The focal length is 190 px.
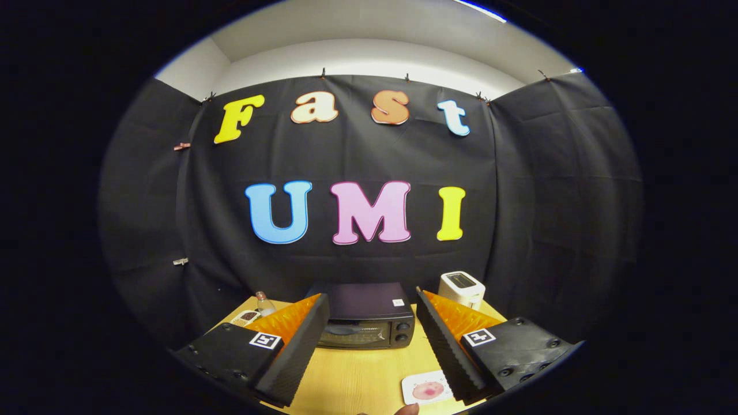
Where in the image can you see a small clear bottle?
(264, 302)

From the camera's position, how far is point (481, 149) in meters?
0.803

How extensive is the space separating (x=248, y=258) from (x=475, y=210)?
110.2 centimetres

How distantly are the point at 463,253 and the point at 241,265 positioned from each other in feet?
3.521

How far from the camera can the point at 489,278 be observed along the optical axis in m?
0.840

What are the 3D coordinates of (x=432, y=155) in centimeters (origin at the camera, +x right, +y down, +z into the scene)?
(25.9, -28.1, 76.3)

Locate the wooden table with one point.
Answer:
[357,374]

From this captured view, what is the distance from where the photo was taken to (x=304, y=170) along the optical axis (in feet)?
2.279

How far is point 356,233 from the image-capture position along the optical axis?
74.1cm

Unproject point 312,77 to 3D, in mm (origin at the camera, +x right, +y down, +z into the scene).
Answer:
(-311, -770, 653)

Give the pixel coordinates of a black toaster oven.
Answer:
(362, 320)

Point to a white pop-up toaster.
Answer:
[461,288]

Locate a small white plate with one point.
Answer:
(425, 387)

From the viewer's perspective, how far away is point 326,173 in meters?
0.709

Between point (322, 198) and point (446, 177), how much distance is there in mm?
544

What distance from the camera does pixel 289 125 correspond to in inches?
26.28

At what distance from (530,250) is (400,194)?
0.782 m

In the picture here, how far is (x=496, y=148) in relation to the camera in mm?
820

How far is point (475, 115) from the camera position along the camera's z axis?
0.789m

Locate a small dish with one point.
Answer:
(247, 316)
